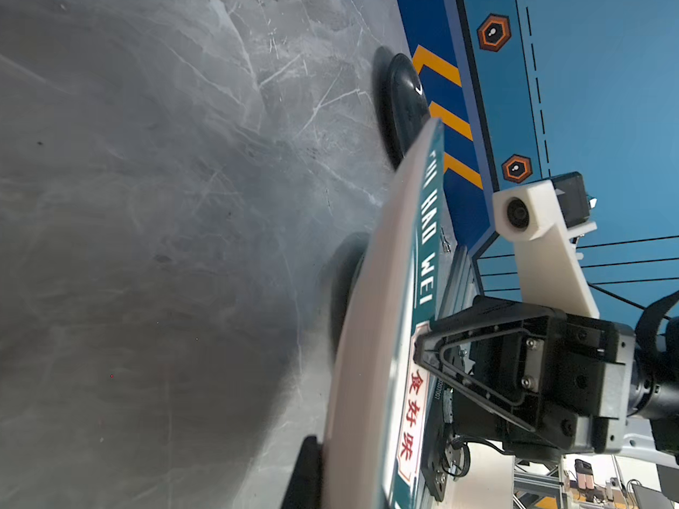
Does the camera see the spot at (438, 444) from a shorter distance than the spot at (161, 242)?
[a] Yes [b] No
b
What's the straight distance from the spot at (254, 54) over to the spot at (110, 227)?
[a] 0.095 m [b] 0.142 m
b
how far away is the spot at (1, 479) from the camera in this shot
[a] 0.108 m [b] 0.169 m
a
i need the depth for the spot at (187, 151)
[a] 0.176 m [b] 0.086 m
a
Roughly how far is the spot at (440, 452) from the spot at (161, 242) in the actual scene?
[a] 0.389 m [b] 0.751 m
a
